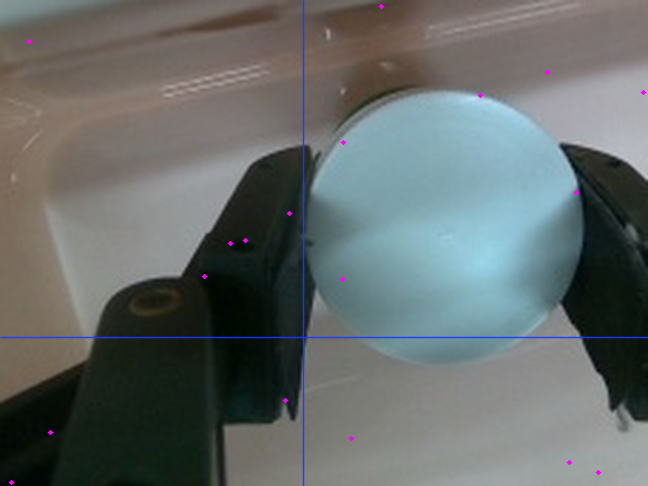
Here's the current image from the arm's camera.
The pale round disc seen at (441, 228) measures 3.9 cm across.
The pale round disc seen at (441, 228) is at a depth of 8.6 cm.
